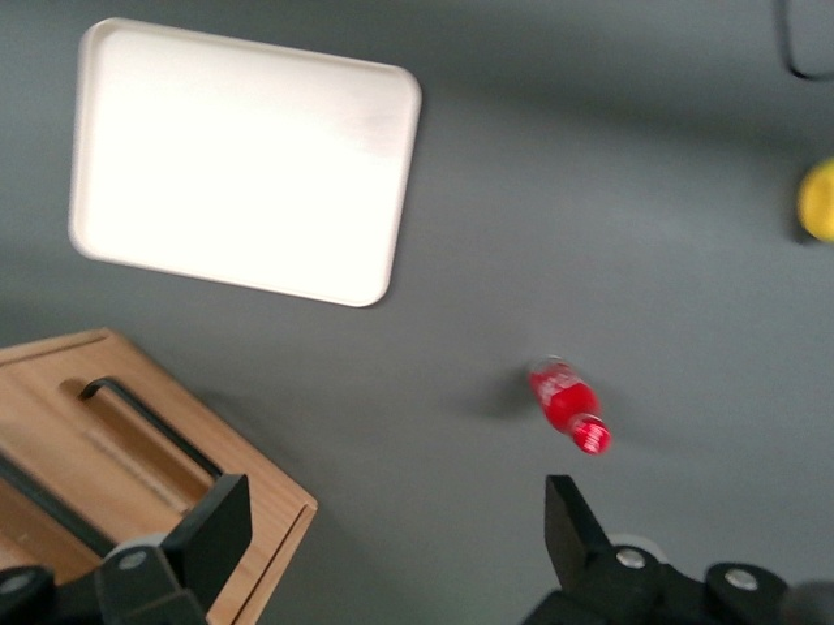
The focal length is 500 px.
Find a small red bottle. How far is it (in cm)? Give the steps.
Location: (568, 402)
Edges: (552, 424), (590, 388)
Span in pixels = √((590 - 552)² + (424 - 388)²) = 52 px
True span ≈ 5.3 cm
Distance from the camera = focal length · true span / span in pixels = 500 · 5.3 / 52 = 51.0 cm
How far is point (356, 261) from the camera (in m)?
0.591
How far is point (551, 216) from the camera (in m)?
0.575
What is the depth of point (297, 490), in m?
0.631
